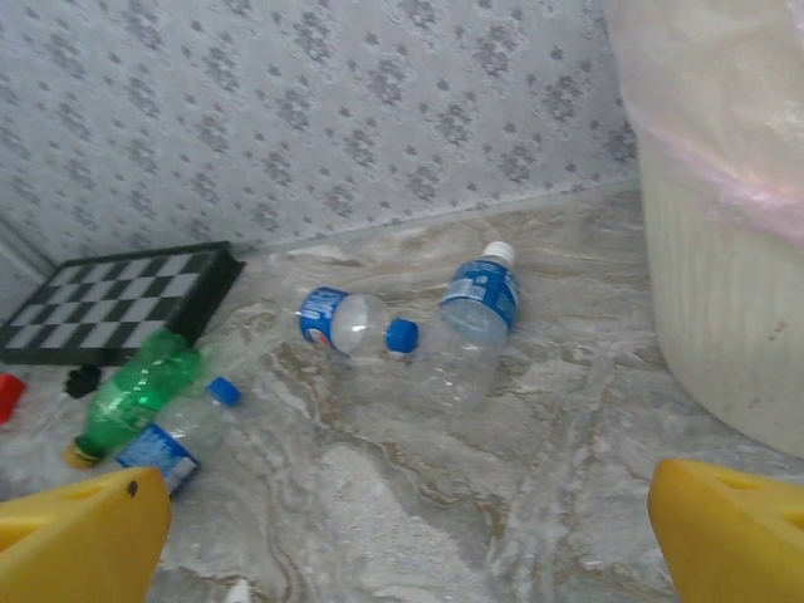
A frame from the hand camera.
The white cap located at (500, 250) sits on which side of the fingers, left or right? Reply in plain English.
Horizontally, the white cap located at (500, 250) is offset from the gripper to the right.
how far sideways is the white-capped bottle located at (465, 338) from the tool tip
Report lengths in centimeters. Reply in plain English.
The lateral move that lines the hand up with the white-capped bottle located at (465, 338) is 4.9 cm to the right.
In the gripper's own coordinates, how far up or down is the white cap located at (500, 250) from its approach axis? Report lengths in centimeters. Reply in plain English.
The up/down move of the end effector in its own frame that lines it up with the white cap located at (500, 250) is 7.9 cm down.
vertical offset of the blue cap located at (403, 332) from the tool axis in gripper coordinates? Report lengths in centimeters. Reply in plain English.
The up/down move of the end effector in its own frame that lines it up with the blue cap located at (403, 332) is 14.0 cm down.
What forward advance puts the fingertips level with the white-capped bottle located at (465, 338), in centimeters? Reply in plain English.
Along the tool axis, the white-capped bottle located at (465, 338) sits beyond the tool tip by 27.2 cm.
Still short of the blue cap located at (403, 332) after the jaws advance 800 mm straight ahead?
no
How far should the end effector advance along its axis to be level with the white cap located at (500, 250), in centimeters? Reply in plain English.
The approach depth from the fingertips to the white cap located at (500, 250) is about 36.3 cm.
